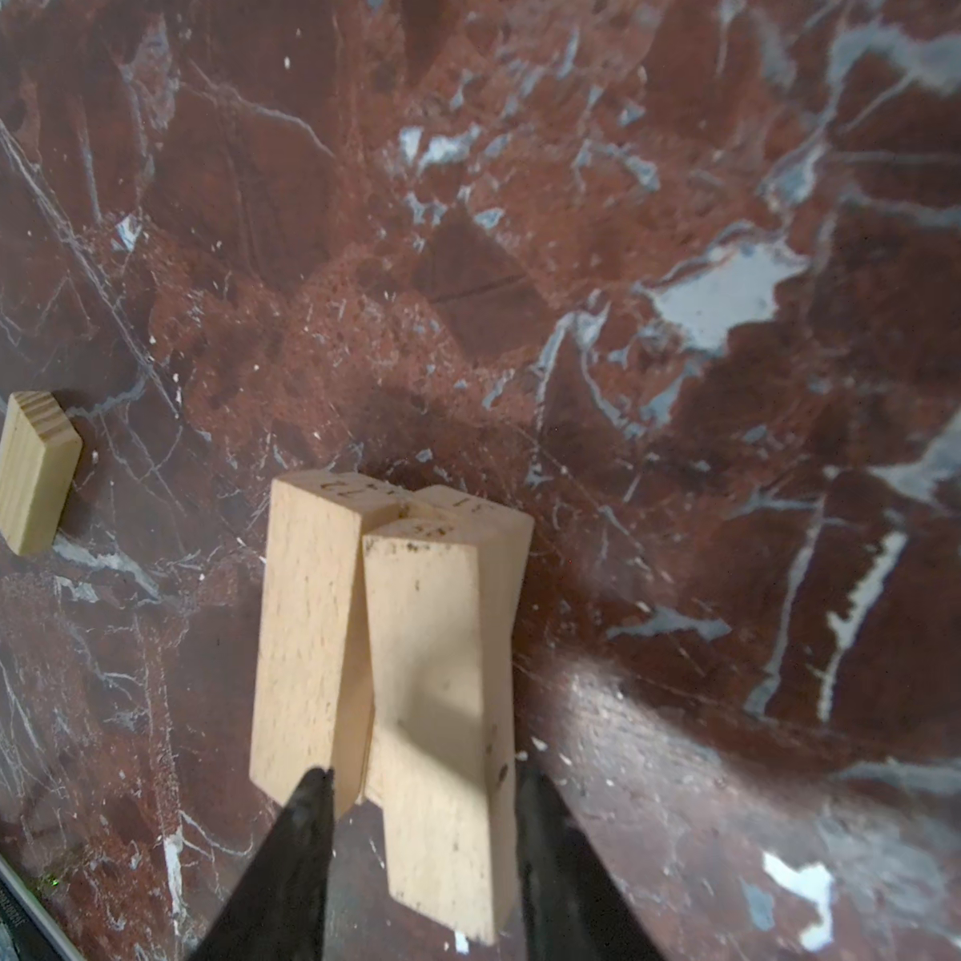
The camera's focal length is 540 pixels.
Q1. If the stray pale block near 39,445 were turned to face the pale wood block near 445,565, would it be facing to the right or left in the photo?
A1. Right

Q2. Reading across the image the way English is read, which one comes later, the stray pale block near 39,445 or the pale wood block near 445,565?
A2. The pale wood block

